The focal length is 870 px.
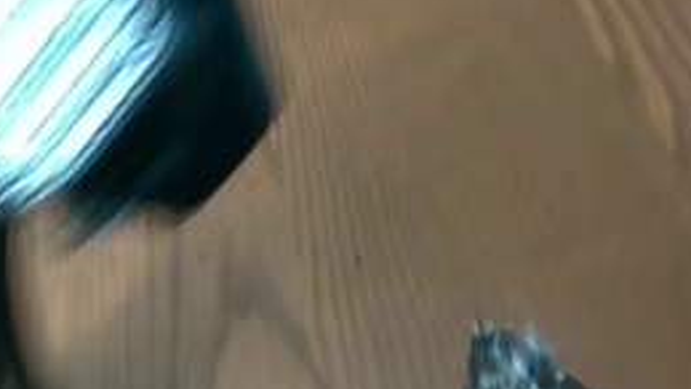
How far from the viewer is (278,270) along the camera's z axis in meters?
0.460

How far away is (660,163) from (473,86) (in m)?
0.107

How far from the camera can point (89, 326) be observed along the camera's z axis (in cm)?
48.5

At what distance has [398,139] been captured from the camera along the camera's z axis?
48.2cm

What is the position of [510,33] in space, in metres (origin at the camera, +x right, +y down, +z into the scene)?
(0.090, -0.091, 0.500)

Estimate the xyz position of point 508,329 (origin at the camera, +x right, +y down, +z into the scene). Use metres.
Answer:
(0.067, 0.057, 0.397)

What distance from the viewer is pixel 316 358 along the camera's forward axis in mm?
421

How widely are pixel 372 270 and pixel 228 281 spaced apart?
0.265 ft

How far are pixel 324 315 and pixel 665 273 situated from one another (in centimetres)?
15.0

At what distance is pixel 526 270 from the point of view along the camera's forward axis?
1.347ft

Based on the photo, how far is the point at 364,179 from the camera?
1.555 ft

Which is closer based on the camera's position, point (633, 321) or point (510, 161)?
point (633, 321)

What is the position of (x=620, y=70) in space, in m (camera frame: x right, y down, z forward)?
(0.134, -0.063, 0.458)

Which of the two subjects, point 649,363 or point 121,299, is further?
point 121,299

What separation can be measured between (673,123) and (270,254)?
20.3 cm

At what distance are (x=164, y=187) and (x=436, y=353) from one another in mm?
349

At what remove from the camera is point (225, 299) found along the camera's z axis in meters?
0.460

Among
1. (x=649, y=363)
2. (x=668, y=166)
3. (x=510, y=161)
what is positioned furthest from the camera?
(x=510, y=161)

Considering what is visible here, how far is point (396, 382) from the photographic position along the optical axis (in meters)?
0.401

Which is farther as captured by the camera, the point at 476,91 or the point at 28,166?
the point at 476,91

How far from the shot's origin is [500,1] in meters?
0.517

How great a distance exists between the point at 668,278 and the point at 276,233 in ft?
0.624

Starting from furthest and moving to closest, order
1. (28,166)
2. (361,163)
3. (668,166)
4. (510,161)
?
1. (361,163)
2. (510,161)
3. (668,166)
4. (28,166)
